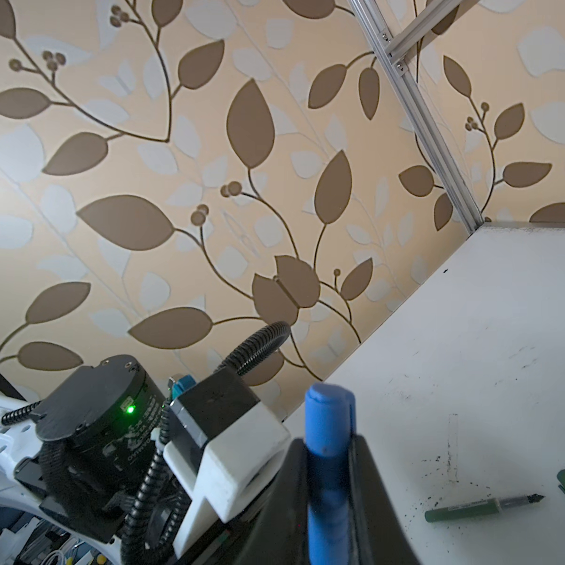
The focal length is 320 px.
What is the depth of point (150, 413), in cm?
19.4
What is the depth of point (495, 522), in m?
0.317
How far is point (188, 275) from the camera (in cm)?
63.7
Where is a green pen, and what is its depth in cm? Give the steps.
Pixel: (487, 507)
Endpoints: (425, 516), (542, 499)
Apparent size = sqrt((542 - 425)^2 + (516 - 499)^2) = 118 px
Actual size ≈ 11.9 cm
Depth = focal length * actual size / apparent size = 320 * 11.9 / 118 = 32.3 cm
